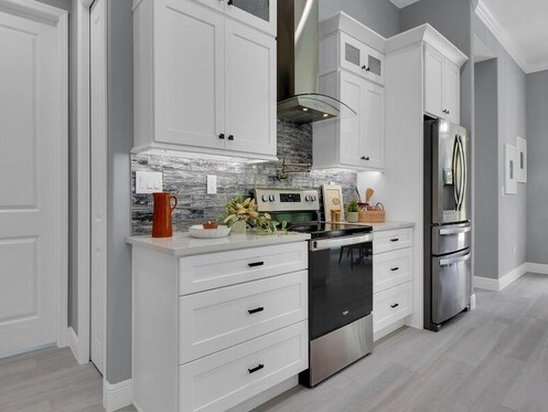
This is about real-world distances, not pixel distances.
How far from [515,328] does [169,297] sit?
3172mm

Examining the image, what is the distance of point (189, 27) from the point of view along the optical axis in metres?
1.88

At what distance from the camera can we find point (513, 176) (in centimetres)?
500

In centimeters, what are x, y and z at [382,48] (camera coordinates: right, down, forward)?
(102, -149, 332)

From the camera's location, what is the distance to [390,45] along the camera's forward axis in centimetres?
330

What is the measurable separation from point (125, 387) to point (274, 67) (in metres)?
2.14

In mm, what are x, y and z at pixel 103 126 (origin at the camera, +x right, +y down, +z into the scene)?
(-990, -460, 1989)

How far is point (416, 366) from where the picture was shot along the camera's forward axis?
2491 millimetres

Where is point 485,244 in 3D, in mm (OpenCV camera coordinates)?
(2688, 487, 4579)

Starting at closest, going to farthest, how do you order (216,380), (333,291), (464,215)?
(216,380) → (333,291) → (464,215)

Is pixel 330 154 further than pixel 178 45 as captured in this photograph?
Yes

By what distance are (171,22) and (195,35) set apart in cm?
15

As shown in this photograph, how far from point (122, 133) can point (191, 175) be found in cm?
50

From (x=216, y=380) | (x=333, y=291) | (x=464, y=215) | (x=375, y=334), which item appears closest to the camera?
(x=216, y=380)

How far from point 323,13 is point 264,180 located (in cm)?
161

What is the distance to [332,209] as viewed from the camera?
3169 millimetres

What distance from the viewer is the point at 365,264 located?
8.31ft

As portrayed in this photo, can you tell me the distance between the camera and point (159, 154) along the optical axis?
6.88ft

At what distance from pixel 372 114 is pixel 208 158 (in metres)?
1.70

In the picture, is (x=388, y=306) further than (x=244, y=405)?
Yes

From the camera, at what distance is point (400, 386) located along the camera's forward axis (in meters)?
2.22

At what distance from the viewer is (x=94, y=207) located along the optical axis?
7.50 ft
